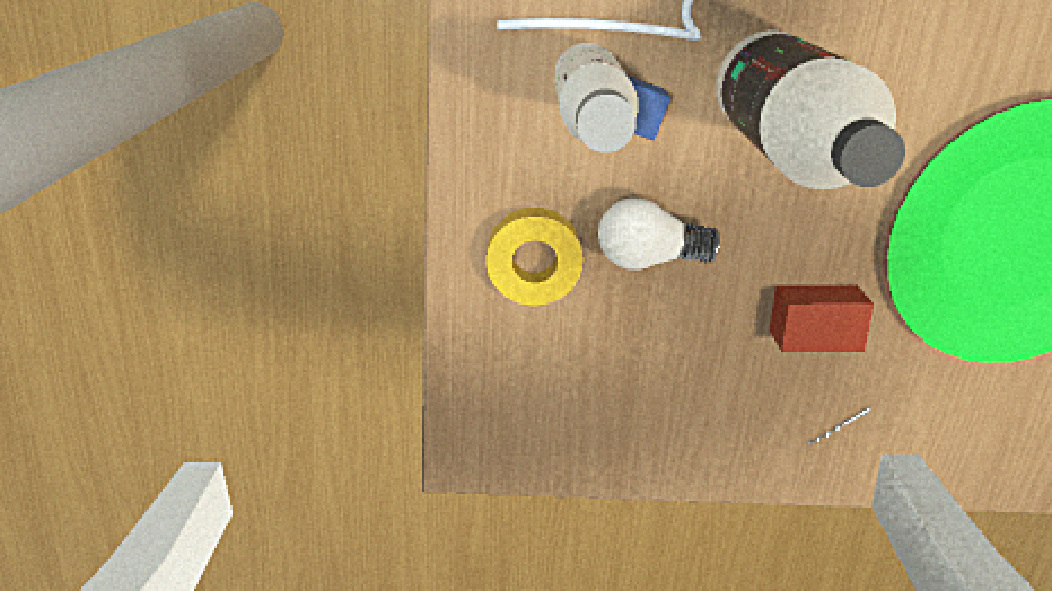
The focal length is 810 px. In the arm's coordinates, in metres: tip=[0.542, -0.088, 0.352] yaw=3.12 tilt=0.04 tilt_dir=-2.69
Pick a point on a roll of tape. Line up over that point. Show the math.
Roll of tape: pixel (533, 231)
Going straight down, the gripper lands at: (524, 54)
Error right in the image ≈ 0.002 m
Error up in the image ≈ -0.115 m
Image right, in the arm's axes = (cos(yaw), sin(yaw)) = (cos(3.12), sin(3.12)) = (-1.000, 0.022)
Image up, in the arm's axes = (-sin(yaw), cos(yaw)) = (-0.022, -1.000)
Move = error right × image right + error up × image up = 0.002 × (-1.000, 0.022) + (-0.115) × (-0.022, -1.000) = (0.001, 0.115) m
New position = tip + move = (0.542, -0.088) + (0.001, 0.115) = (0.543, 0.027) m
Distance to move = √(0.001² + 0.115²) = 0.115 m
Lined up to begin with (within 0.02 m)? 0.115 ≥ 0.02, so no
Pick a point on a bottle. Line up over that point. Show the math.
Bottle: pixel (594, 98)
Going straight down, the gripper lands at: (524, 54)
Error right in the image ≈ 0.033 m
Error up in the image ≈ -0.002 m
Image right, in the arm's axes = (cos(yaw), sin(yaw)) = (cos(3.12), sin(3.12)) = (-1.000, 0.022)
Image up, in the arm's axes = (-sin(yaw), cos(yaw)) = (-0.022, -1.000)
Move = error right × image right + error up × image up = 0.033 × (-1.000, 0.022) + (-0.002) × (-0.022, -1.000) = (-0.033, 0.003) m
New position = tip + move = (0.542, -0.088) + (-0.033, 0.003) = (0.509, -0.085) m
Distance to move = √((-0.033)² + 0.003²) = 0.033 m
Lined up to begin with (within 0.02 m)? 0.033 ≥ 0.02, so no
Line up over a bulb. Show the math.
Bulb: pixel (653, 235)
Going straight down, the gripper lands at: (524, 54)
Error right in the image ≈ 0.080 m
Error up in the image ≈ -0.109 m
Image right, in the arm's axes = (cos(yaw), sin(yaw)) = (cos(3.12), sin(3.12)) = (-1.000, 0.022)
Image up, in the arm's axes = (-sin(yaw), cos(yaw)) = (-0.022, -1.000)
Move = error right × image right + error up × image up = 0.080 × (-1.000, 0.022) + (-0.109) × (-0.022, -1.000) = (-0.078, 0.111) m
New position = tip + move = (0.542, -0.088) + (-0.078, 0.111) = (0.464, 0.023) m
Distance to move = √((-0.078)² + 0.111²) = 0.136 m
Lined up to begin with (within 0.02 m)? 0.136 ≥ 0.02, so no
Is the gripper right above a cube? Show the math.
Cube: pixel (649, 107)
Going straight down, the gripper lands at: (524, 54)
Error right in the image ≈ 0.077 m
Error up in the image ≈ -0.029 m
Image right, in the arm's axes = (cos(yaw), sin(yaw)) = (cos(3.12), sin(3.12)) = (-1.000, 0.022)
Image up, in the arm's axes = (-sin(yaw), cos(yaw)) = (-0.022, -1.000)
Move = error right × image right + error up × image up = 0.077 × (-1.000, 0.022) + (-0.029) × (-0.022, -1.000) = (-0.076, 0.031) m
New position = tip + move = (0.542, -0.088) + (-0.076, 0.031) = (0.466, -0.057) m
Distance to move = √((-0.076)² + 0.031²) = 0.082 m
Lined up (within 0.02 m)? 0.082 ≥ 0.02, so no
